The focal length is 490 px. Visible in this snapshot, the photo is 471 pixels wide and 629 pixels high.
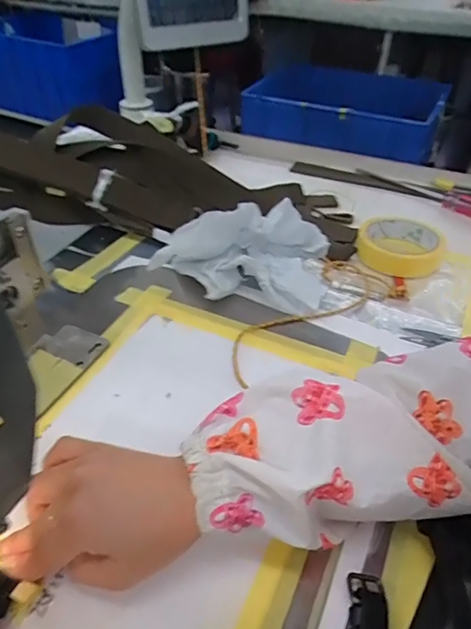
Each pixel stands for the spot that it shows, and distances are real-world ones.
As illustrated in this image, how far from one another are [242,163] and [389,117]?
1.43 m

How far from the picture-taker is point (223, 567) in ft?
0.96

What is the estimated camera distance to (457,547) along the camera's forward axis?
0.29 meters

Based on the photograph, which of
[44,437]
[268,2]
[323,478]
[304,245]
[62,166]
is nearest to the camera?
[323,478]

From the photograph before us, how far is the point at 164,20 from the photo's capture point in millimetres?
555

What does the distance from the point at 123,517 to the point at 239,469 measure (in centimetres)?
6.4

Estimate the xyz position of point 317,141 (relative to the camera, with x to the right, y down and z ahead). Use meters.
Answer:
(0.390, -0.823, 2.321)

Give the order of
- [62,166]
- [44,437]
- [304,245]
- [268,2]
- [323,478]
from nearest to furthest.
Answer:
[323,478], [44,437], [304,245], [62,166], [268,2]

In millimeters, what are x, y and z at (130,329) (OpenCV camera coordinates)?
(-98, 13, 452)

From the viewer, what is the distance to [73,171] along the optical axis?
1.822 feet

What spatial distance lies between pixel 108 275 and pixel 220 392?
0.659ft

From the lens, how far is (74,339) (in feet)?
1.42

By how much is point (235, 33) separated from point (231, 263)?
0.32 m

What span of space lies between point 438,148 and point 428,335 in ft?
7.24

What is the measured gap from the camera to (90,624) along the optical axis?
0.897ft

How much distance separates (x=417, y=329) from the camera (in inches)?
18.25

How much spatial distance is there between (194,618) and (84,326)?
0.26 m

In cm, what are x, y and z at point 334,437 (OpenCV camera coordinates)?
(5.4, 6.7, 26.5)

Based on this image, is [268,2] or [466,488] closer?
[466,488]

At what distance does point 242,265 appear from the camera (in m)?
0.48

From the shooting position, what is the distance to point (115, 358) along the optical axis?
423 millimetres

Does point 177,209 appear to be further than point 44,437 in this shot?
Yes

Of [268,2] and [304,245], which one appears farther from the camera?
[268,2]
